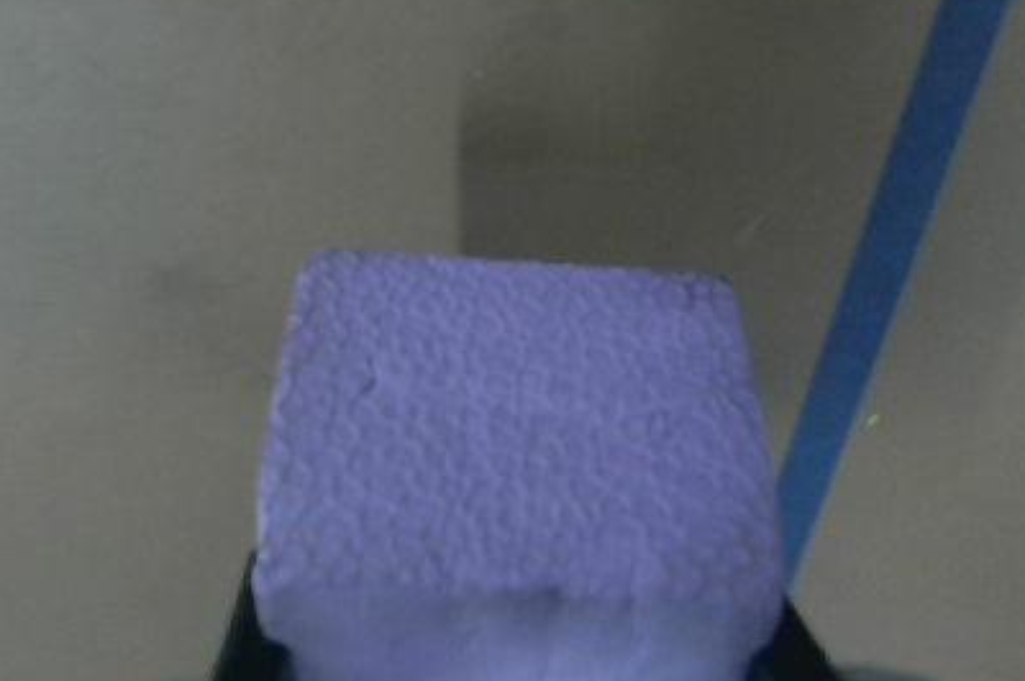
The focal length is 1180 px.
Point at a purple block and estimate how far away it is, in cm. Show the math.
Location: (516, 579)
Opposite edges: (260, 518), (775, 518)
Size in the image = 775 − 260 = 515 px
True size ≈ 5.5 cm
Depth = focal length × true size ÷ size in the image = 1180 × 5.5 ÷ 515 = 12.6 cm
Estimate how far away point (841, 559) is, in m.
0.239
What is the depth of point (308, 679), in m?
0.125
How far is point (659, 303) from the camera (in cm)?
15.6
